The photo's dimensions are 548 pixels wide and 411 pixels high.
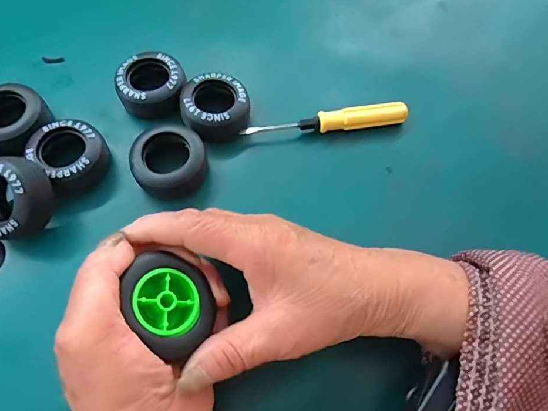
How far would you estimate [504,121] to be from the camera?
379 millimetres

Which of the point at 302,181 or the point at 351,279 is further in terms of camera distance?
the point at 302,181

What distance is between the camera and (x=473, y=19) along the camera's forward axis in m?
0.38

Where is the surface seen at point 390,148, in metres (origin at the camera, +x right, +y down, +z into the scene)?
(0.094, -0.046, 0.347)

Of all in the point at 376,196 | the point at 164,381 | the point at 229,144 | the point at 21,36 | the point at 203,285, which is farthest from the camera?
the point at 21,36

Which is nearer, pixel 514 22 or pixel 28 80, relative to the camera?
pixel 28 80

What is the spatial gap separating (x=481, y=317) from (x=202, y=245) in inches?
5.50

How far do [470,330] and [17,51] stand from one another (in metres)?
0.42

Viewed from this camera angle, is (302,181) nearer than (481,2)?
Yes

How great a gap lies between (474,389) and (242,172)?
0.21 meters

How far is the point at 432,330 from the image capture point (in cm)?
21.2

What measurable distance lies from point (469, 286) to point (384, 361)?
7.3cm

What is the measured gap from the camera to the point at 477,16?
0.38 meters

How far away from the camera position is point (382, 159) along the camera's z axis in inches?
13.75

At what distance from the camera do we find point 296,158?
338 mm

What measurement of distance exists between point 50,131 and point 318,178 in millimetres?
194

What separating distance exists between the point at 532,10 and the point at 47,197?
0.43m

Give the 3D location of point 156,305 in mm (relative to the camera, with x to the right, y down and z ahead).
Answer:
(-54, 46, 203)

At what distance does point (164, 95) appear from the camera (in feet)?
1.03

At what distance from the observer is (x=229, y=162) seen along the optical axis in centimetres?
32.6

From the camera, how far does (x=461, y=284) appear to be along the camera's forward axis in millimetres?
219

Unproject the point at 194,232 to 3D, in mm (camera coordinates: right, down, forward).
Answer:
(-37, 13, 206)

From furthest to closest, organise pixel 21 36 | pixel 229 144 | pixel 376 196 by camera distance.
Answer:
pixel 21 36
pixel 376 196
pixel 229 144
